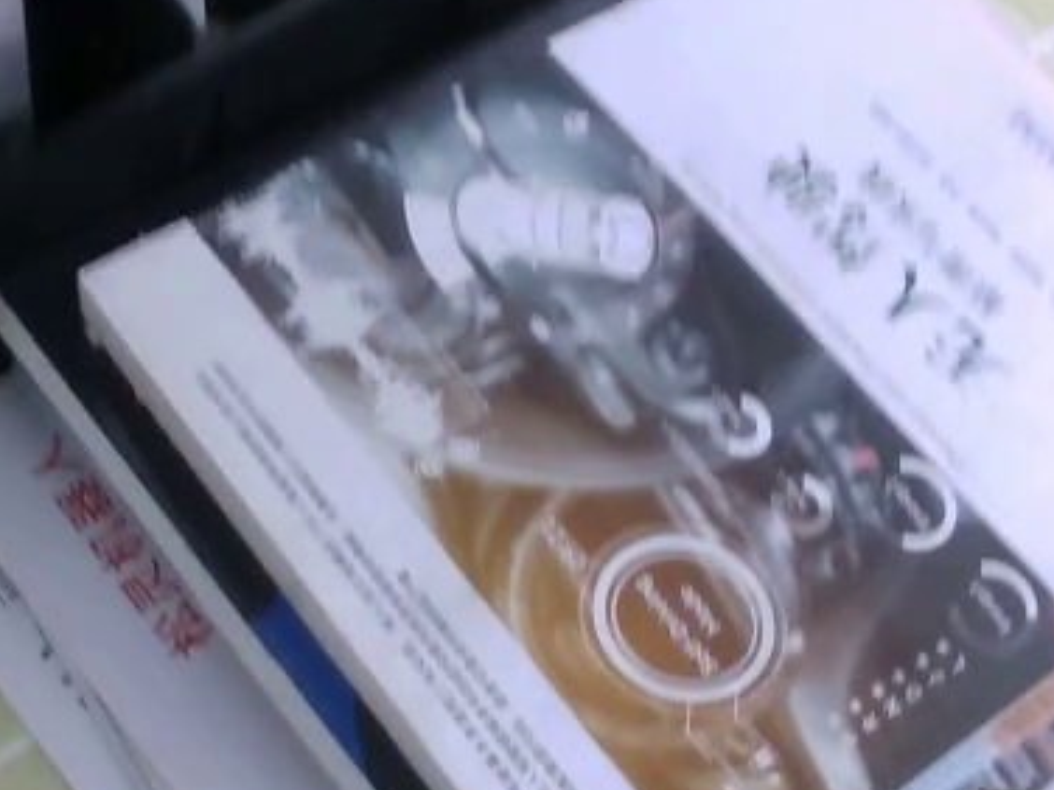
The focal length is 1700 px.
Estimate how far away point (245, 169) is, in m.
0.419
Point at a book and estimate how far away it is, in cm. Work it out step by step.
Pixel: (623, 376)
Edge pixels: (479, 59), (972, 736)
Size in the image = sqrt((972 - 479)**2 + (736 - 59)**2) = 837 px
Actual size ~ 20.0 cm
Distance = focal length * actual size / size in the image = 1700 * 20.0 / 837 = 40.6 cm
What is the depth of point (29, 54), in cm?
41.7
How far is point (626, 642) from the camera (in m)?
0.352
